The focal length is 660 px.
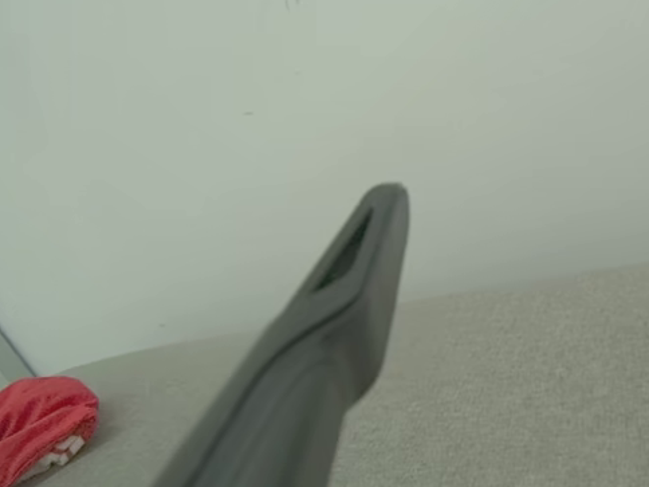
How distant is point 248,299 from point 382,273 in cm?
77.0

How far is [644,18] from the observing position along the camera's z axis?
1.601 feet

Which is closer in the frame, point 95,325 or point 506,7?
point 506,7

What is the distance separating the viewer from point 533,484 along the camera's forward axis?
0.305m

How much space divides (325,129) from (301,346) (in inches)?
24.29

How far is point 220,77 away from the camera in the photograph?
28.12 inches

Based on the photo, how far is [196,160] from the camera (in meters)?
0.783

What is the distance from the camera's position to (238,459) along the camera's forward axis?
7.3 cm

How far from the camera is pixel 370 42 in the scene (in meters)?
0.618

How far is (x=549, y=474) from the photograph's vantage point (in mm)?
305

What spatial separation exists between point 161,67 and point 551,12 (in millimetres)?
416

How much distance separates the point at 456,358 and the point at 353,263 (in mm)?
347

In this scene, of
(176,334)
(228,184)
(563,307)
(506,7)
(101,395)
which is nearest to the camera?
(563,307)

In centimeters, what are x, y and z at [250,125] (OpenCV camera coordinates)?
(-7.5, -12.5, 72.9)

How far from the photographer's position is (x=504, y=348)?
41.1cm

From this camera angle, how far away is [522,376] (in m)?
0.377

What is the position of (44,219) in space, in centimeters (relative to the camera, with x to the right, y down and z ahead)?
(-33.3, -3.5, 94.1)

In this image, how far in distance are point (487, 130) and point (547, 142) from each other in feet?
0.195

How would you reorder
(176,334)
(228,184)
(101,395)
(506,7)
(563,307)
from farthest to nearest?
(176,334)
(228,184)
(101,395)
(506,7)
(563,307)

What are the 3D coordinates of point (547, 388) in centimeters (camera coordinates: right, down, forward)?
(12.1, 8.2, 35.7)

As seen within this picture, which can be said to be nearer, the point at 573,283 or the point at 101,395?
the point at 573,283

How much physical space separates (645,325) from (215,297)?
23.80 inches

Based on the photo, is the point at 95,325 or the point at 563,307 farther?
the point at 95,325
